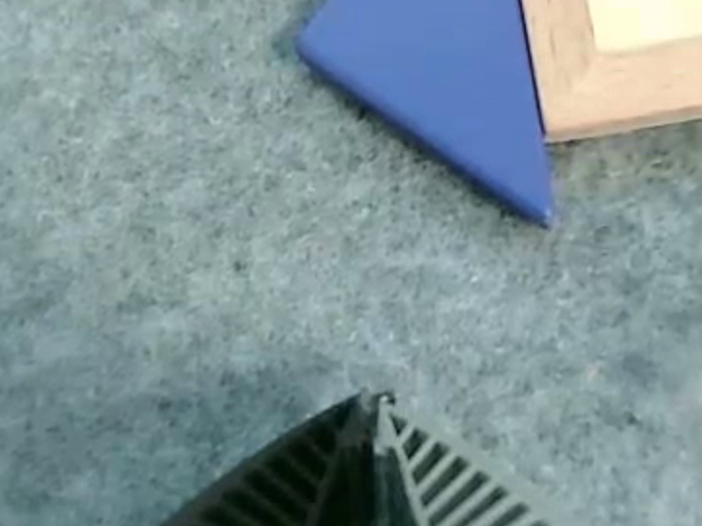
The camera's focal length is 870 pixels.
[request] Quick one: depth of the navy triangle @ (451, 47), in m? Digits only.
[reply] 0.128
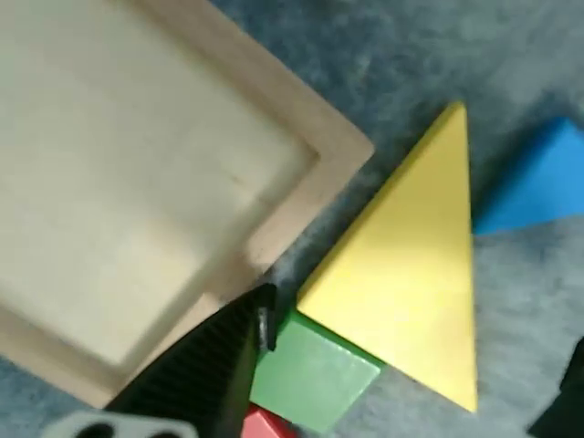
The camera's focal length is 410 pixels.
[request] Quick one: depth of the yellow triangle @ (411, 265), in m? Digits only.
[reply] 0.111
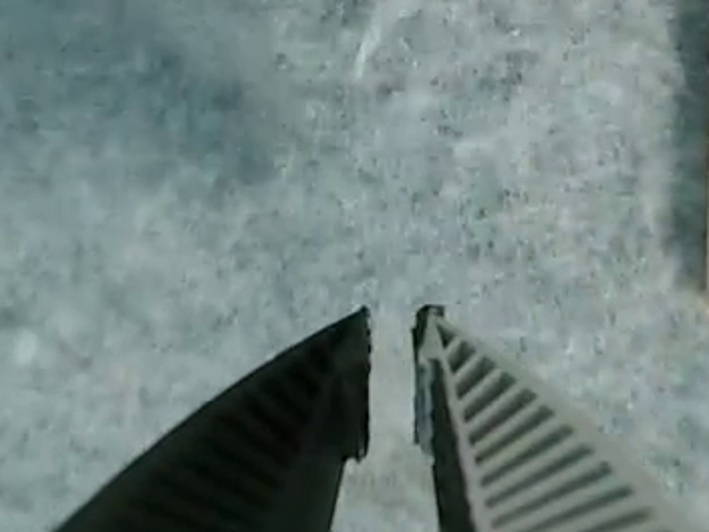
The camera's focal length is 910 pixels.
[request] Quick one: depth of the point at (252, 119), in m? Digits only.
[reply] 0.152
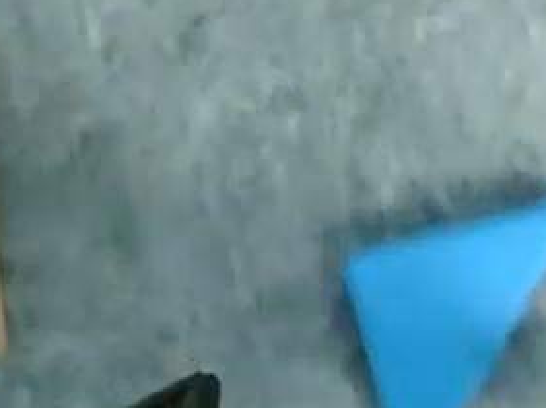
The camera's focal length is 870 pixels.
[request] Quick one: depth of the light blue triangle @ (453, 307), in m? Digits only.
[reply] 0.122
